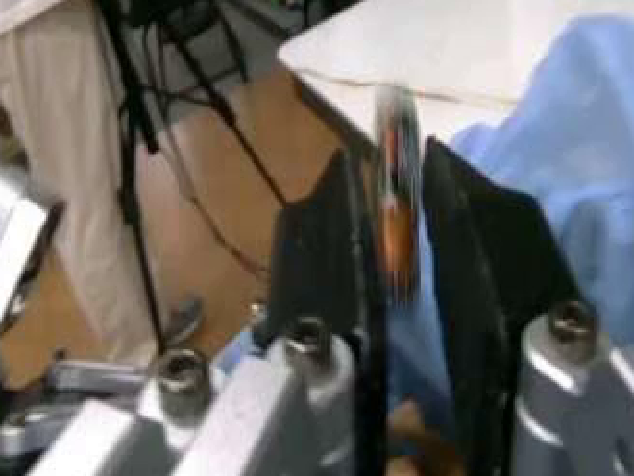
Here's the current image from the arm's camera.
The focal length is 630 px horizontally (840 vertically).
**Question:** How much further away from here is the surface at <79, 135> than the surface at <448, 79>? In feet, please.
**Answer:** around 2.2 feet

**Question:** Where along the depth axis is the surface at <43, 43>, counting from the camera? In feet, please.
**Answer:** around 3.9 feet

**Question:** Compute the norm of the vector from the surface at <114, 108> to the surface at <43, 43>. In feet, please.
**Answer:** around 0.6 feet

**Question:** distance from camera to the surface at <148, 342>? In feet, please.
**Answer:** around 4.9 feet

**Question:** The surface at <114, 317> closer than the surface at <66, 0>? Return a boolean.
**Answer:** false

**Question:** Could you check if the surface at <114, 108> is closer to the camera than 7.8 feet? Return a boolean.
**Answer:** true

